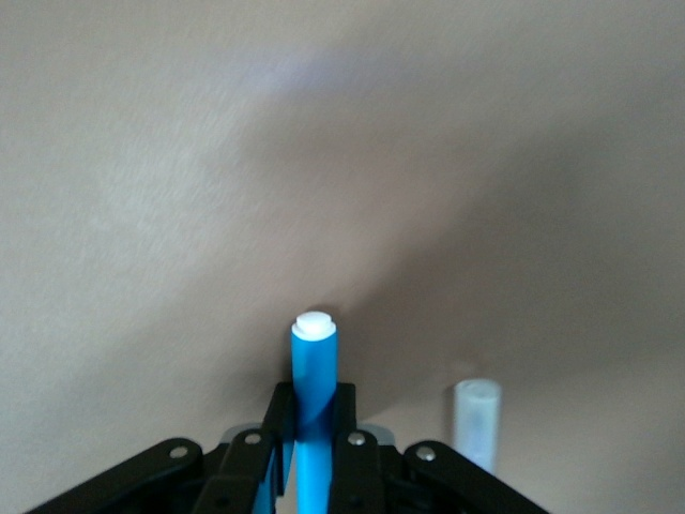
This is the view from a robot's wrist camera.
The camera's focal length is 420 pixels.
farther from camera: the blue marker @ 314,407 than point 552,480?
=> No
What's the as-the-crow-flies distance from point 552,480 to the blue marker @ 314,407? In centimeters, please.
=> 11 cm
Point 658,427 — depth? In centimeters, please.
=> 17 cm
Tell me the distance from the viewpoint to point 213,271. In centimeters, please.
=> 15 cm
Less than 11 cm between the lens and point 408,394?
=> No
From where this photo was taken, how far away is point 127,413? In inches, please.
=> 6 in
